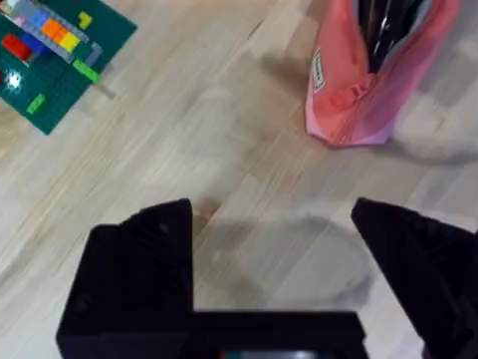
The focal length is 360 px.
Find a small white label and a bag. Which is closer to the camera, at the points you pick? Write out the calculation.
Small white label: pixel (318, 70), depth ≈ 34.2 cm
Bag: pixel (356, 99), depth ≈ 28.6 cm
Depths: 28.6 < 34.2
Closer to the camera: bag
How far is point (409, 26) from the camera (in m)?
0.340
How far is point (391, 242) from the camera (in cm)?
17.5
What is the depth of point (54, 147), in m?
0.403
